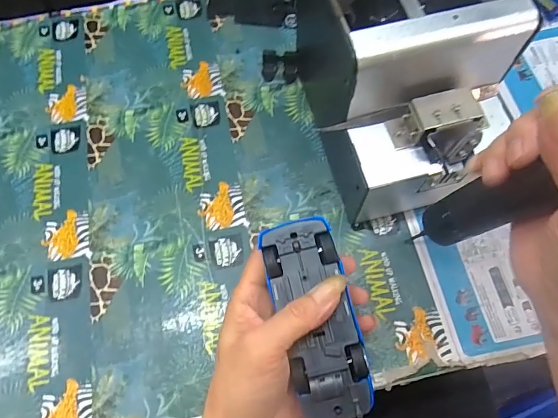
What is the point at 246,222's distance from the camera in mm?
354

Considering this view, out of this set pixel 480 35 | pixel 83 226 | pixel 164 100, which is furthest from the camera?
pixel 164 100

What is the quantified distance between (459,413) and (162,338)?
0.346 m

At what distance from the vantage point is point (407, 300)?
0.327 meters

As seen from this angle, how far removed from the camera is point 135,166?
0.379 meters

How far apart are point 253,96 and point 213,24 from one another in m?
0.109

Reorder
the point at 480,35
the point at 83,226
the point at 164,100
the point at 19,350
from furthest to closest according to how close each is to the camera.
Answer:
1. the point at 164,100
2. the point at 83,226
3. the point at 19,350
4. the point at 480,35

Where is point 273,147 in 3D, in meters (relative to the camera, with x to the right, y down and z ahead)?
(-0.005, -0.060, 0.383)

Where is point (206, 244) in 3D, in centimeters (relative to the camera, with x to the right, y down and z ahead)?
(-6.4, 3.2, 34.7)

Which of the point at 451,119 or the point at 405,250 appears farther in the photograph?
the point at 405,250

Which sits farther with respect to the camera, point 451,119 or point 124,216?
point 124,216

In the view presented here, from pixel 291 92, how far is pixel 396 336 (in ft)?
0.831

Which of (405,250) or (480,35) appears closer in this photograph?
(480,35)

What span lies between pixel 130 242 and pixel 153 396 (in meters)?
0.129

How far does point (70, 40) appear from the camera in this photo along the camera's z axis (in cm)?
43.6

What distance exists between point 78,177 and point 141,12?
209mm

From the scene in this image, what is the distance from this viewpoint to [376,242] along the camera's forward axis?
1.133ft

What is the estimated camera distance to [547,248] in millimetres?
216

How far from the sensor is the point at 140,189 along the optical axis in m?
0.369

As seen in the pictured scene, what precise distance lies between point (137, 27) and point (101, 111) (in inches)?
4.49

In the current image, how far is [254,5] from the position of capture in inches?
17.61

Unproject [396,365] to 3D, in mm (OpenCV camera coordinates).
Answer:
(92, 122, 306)

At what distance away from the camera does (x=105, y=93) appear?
1.343 ft
